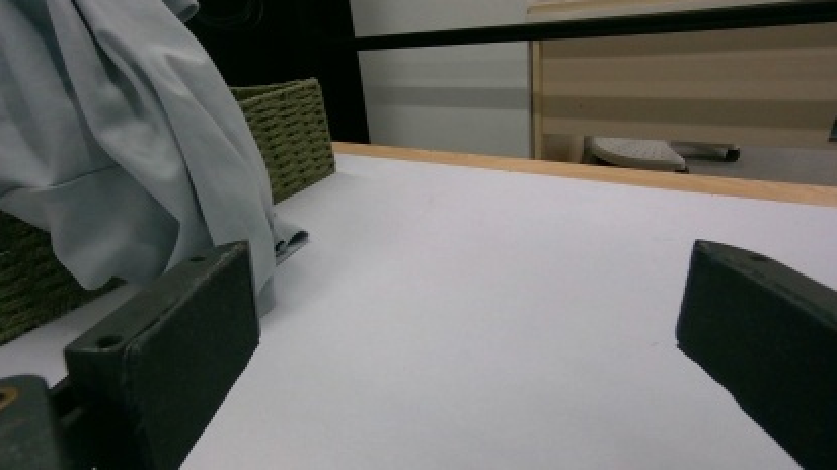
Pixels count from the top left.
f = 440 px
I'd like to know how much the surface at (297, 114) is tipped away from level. Approx. 89 degrees.
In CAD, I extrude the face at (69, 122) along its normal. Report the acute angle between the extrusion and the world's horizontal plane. Approx. 18 degrees.
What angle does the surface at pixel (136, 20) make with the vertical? Approx. 33 degrees.
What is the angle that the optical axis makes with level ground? Approx. 28 degrees.
